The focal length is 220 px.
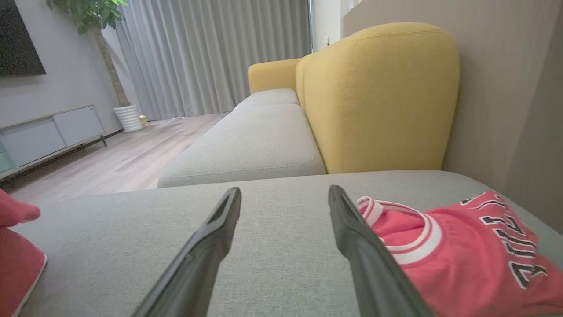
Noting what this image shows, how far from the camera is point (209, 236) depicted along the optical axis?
0.260 feet

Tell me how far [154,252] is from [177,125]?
3381 millimetres

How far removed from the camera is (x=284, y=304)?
235 millimetres

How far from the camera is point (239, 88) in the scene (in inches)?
143.88

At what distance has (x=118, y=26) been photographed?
3234 mm

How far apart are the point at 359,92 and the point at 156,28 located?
403.0 cm

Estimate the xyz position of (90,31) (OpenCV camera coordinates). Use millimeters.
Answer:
(-2589, -1951, 2781)

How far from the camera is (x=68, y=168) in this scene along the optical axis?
201.3cm

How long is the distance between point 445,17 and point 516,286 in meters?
0.69

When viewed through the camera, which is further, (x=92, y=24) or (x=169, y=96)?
(x=169, y=96)

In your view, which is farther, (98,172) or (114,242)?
(98,172)

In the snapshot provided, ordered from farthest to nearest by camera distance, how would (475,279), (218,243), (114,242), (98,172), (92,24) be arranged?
(92,24) → (98,172) → (114,242) → (475,279) → (218,243)

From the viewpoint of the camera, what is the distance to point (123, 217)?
1.384ft

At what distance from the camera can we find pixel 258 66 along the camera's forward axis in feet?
9.01

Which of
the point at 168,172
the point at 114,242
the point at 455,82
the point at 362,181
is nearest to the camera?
the point at 114,242

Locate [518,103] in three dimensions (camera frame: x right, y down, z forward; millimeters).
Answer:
(461, -141, 398)

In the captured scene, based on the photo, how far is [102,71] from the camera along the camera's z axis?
2.94 metres

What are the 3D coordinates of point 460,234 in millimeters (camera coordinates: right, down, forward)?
(204, 66, 241)

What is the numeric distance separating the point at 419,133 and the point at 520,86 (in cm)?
20.2

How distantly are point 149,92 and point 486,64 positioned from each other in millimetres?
4396

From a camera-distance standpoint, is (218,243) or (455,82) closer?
(218,243)

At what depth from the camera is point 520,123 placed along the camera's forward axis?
0.40 metres

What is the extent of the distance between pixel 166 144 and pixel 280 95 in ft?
4.39
